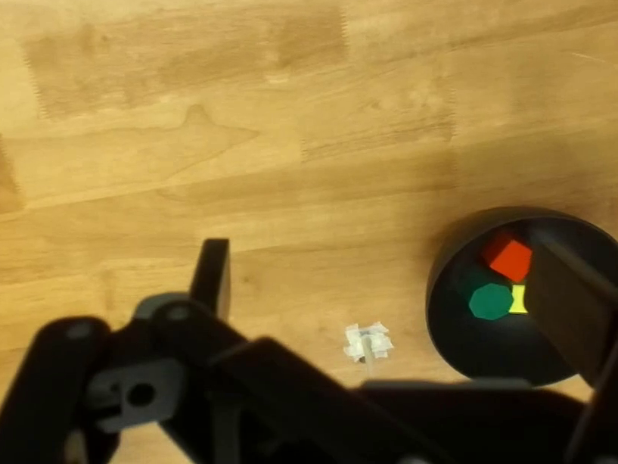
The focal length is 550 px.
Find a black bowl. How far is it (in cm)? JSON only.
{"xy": [500, 347], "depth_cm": 50.3}
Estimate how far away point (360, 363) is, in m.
0.578
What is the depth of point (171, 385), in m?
0.115
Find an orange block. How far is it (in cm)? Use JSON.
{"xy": [507, 254], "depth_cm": 48.7}
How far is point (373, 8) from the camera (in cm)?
44.5
